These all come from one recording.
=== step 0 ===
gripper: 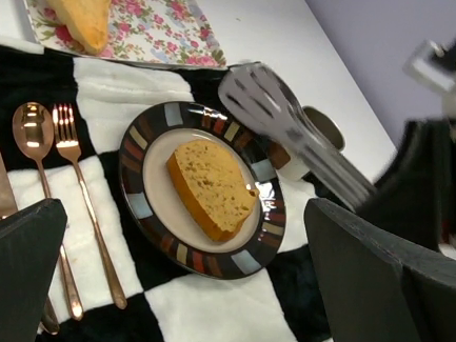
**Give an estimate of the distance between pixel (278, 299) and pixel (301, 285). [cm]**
4cm or so.

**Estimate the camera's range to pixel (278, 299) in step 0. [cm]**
It's roughly 47cm from the lens.

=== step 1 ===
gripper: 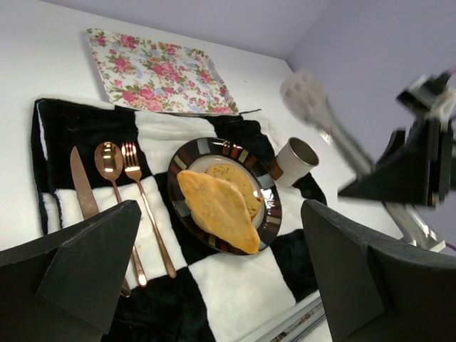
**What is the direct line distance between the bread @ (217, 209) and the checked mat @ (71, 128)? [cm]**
I'd say 24cm.

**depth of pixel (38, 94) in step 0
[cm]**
About 41cm.

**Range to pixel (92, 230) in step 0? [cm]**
That's 38cm.

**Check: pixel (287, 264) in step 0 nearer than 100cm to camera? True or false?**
True.

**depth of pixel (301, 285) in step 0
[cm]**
Close to 50cm.

